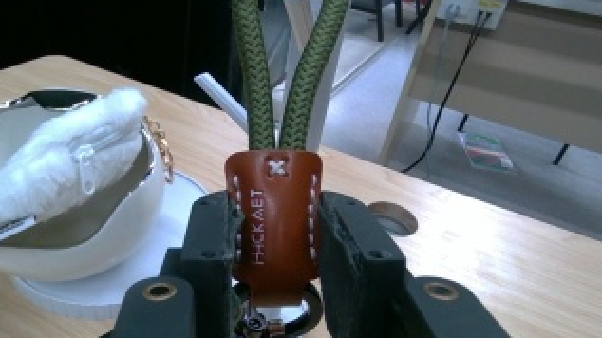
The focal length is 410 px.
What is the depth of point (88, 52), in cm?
133.9
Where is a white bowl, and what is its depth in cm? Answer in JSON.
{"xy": [82, 242], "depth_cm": 23.5}
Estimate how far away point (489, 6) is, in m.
1.132
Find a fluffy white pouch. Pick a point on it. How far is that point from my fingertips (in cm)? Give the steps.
Where the fingertips would meet: at (274, 228), depth ≈ 11.2 cm
Fluffy white pouch: at (73, 158), depth ≈ 20.7 cm
Ahead = object depth − fingertip depth = 20.7 − 11.2 = 9.5 cm
Right of the fingertips ≈ -9.4 cm
Down from the fingertips ≈ -3.0 cm
Straight-line distance = √(ahead² + right² + down²) = √(9.5² + (-9.4)² + (-3.0)²) = 13.7 cm
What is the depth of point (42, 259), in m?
0.233
